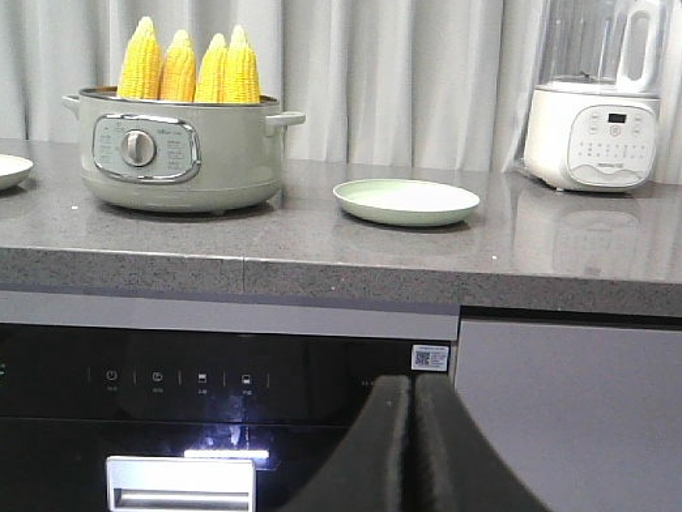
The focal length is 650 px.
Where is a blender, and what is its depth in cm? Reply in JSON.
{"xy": [601, 79], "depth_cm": 111.5}
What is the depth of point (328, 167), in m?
1.190
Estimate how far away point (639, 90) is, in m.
1.078
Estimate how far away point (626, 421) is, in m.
0.739
